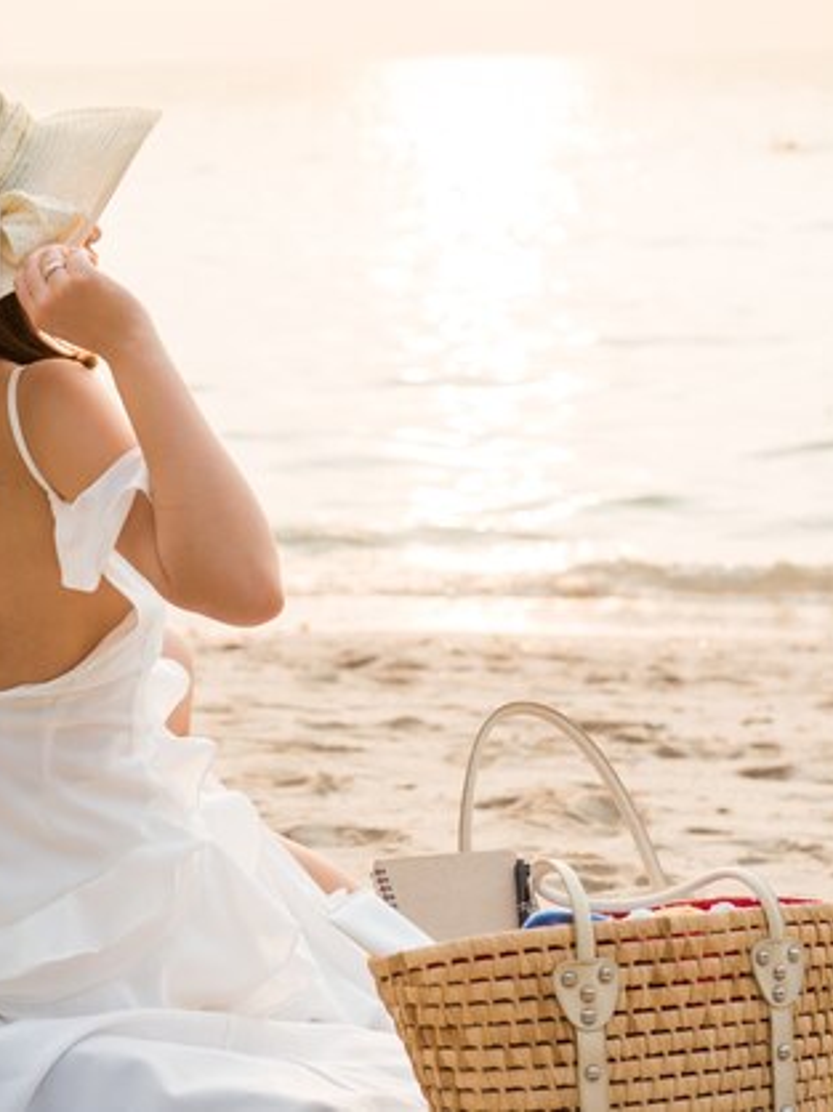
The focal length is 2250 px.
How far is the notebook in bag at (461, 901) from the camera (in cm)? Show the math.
Opposite edges: (374, 886), (529, 874)
True size ≈ 21.6 cm
Apparent size = sqrt((529 - 374)^2 + (886 - 874)^2) = 155 px
Distance = focal length * true size / apparent size = 2250 * 21.6 / 155 = 313.5 cm
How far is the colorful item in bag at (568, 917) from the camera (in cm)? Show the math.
Opposite edges: (521, 923), (608, 913)
True size ≈ 9.6 cm
Apparent size = sqrt((608 - 521)^2 + (923 - 913)^2) = 88 px
Distance = focal length * true size / apparent size = 2250 * 9.6 / 88 = 245.5 cm
